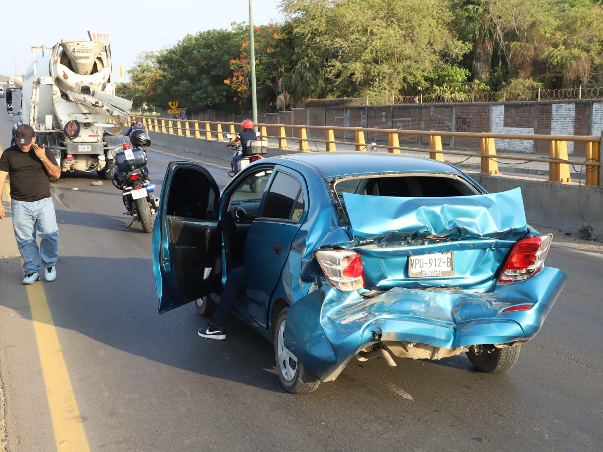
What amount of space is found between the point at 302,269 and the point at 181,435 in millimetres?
1274

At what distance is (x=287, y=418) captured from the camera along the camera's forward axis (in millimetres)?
4402

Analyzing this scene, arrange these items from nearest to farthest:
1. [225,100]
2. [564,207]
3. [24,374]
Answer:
[24,374], [564,207], [225,100]

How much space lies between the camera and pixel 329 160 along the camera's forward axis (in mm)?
5218

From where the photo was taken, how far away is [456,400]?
463 cm

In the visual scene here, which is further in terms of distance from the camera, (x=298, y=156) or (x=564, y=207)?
(x=564, y=207)

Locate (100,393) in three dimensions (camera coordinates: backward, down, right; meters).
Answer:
(-4.86, 1.20, -1.43)

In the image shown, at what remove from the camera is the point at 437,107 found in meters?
31.0

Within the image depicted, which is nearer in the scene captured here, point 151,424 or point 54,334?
point 151,424

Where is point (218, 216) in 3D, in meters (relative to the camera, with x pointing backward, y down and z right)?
(-6.10, -0.09, -0.74)

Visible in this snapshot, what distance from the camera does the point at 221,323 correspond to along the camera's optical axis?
5765mm

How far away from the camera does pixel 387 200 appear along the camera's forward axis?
4328 millimetres

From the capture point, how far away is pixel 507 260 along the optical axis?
455cm

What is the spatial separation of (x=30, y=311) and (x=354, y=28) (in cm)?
3262

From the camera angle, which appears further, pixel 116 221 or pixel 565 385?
pixel 116 221

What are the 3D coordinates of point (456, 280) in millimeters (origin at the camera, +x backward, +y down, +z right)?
(-4455, 357, 1003)

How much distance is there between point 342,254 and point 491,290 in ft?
3.54

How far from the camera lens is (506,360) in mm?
5000

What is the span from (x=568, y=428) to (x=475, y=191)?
69.0 inches

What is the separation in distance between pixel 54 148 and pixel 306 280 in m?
14.6

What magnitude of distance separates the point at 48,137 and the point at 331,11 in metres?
24.9

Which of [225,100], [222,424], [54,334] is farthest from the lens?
[225,100]

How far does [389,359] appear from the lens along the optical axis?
430 cm
